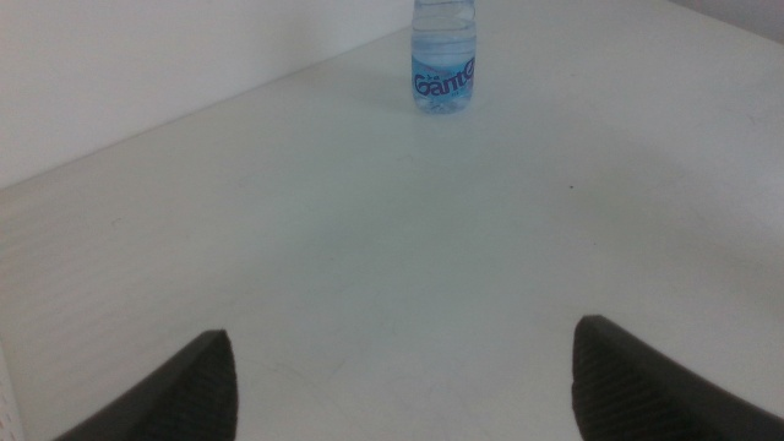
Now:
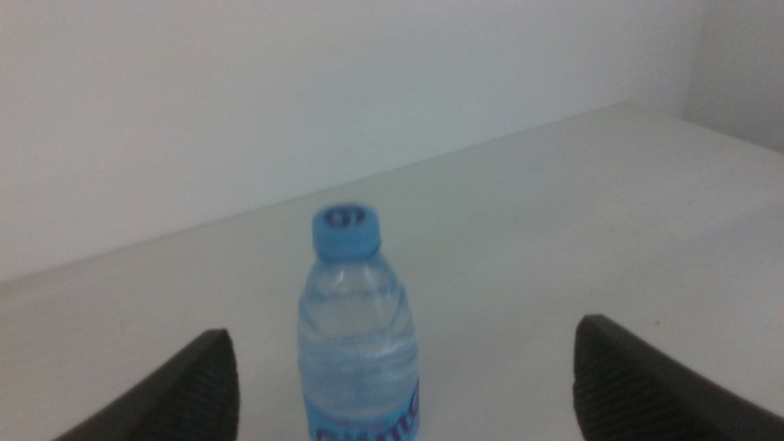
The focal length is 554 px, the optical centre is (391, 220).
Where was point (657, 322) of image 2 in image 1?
[574, 185]
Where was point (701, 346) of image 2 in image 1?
[608, 202]
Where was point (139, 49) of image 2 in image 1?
out of view
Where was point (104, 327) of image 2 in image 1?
[99, 226]
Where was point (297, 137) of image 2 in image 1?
[247, 31]
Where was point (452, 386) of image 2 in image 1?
[405, 252]
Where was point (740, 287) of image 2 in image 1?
[648, 148]
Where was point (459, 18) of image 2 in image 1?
out of view
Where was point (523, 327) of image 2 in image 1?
[464, 198]
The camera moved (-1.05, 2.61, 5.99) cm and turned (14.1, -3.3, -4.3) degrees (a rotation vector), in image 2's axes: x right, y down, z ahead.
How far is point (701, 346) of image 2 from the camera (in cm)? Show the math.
Match in image 1: (608, 202)
Lens distortion: small
Corrected for the turn = (608, 202) rotated by (-14.1, 3.3, 4.3) degrees = (648, 360)
Shift in x = 648 - 701 = -53 px
Pixels from centre = 648 - 391 = 257 px
Depth = (focal length * move right - pixels from centre * move ahead) / shift = (554 * (-1.05) - 257 * 5.99) / (-53) = (-581.7 - 1539.43) / (-53) = -2121.13 / (-53) = 40.0 cm
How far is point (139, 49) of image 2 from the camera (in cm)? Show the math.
Match in image 1: out of view, so can't triangulate
Depth by eye: about 47.6 cm
